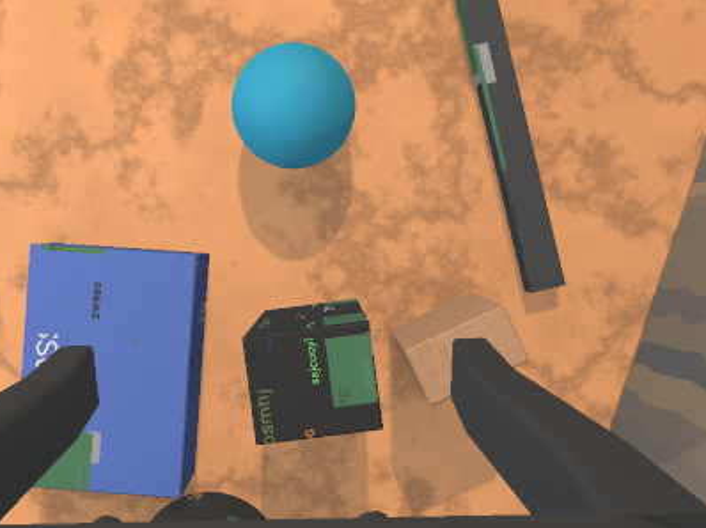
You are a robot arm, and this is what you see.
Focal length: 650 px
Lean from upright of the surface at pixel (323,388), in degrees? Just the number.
90
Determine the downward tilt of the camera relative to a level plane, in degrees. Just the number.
87
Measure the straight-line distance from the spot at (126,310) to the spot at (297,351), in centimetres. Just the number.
9.9
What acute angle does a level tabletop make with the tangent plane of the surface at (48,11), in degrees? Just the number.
0
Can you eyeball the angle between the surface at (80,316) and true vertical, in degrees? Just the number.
90
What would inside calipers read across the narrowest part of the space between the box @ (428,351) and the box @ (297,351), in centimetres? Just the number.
1.4
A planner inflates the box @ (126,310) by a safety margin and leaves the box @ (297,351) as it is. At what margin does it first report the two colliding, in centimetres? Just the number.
3.0
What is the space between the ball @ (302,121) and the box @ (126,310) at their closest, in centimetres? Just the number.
5.3
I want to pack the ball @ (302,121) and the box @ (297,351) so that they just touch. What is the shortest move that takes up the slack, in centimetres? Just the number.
6.6
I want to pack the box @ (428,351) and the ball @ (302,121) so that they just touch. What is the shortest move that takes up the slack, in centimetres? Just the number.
8.7
